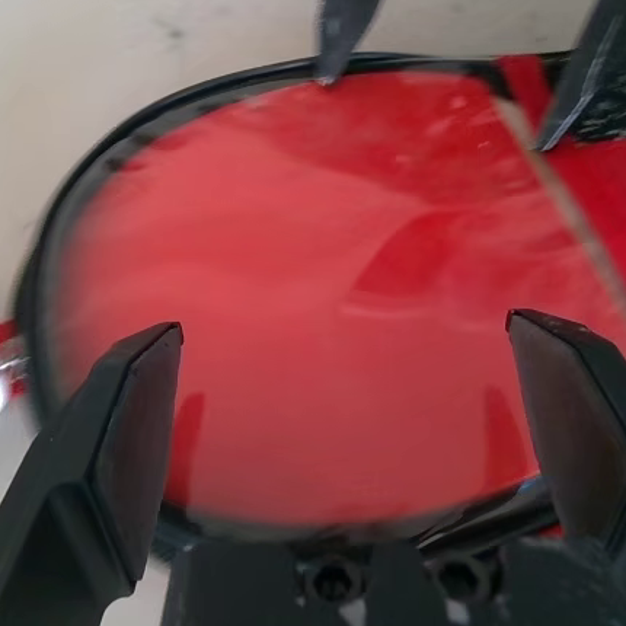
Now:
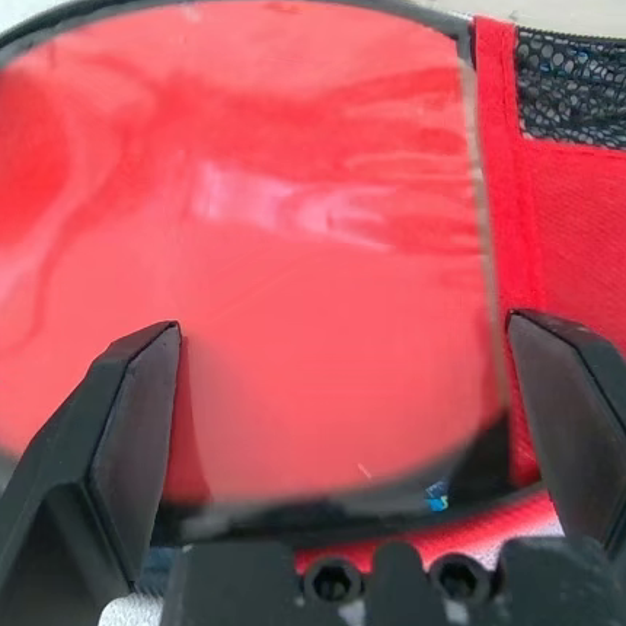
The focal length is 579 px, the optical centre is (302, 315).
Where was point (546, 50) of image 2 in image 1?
[575, 70]
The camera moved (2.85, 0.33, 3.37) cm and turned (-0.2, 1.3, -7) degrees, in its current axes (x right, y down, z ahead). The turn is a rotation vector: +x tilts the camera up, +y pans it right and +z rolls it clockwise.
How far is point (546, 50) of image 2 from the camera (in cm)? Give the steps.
Match in image 1: (575, 70)
Lens distortion: small
With the camera's turn undone = (575, 70) rotated by (0.2, -1.3, 7) degrees = (587, 104)
Disparity in y = 104 - 50 = 54 px
Pixels from centre = 104 - 315 = -211 px
Depth = (focal length × move down - pixels from centre × move ahead) / disparity = (579 × 0.33 - (-211) × 3.37) / 54 = (191.07 - (-711.07)) / 54 = 902.14 / 54 = 16.7 cm
